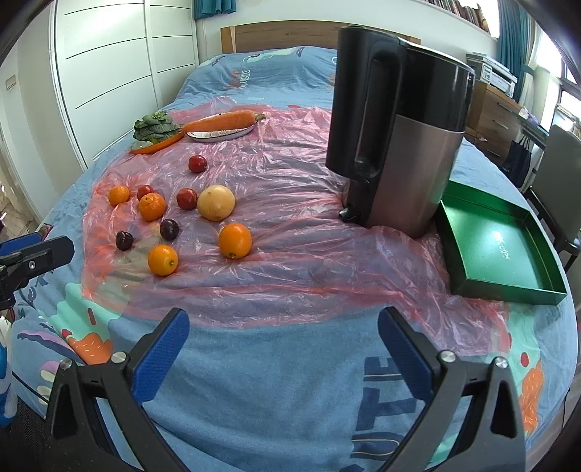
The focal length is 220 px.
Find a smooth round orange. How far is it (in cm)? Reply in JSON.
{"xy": [235, 240], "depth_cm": 24.3}
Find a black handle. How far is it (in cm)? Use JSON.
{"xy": [364, 100], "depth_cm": 14.6}
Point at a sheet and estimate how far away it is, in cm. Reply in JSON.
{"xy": [329, 402], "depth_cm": 14.9}
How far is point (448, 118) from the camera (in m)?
0.15
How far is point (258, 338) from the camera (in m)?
0.19
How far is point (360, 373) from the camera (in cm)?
16.2
